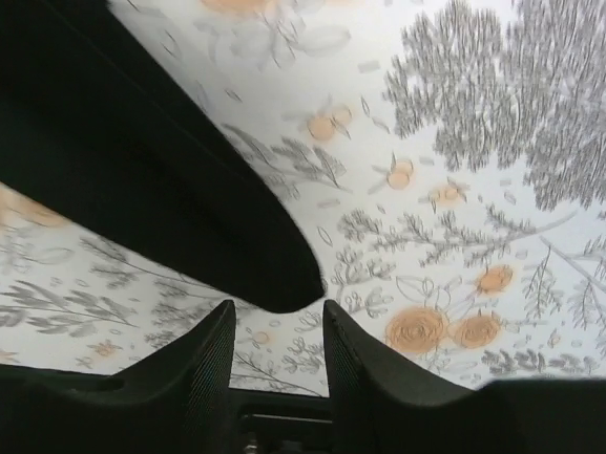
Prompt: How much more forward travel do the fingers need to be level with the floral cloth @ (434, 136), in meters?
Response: About 0.091 meters.

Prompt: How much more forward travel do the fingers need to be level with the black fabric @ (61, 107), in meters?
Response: About 0.079 meters.

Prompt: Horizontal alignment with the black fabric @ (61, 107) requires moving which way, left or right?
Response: Left.

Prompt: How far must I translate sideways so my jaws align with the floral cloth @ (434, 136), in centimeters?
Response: 7.4 centimeters to the right.

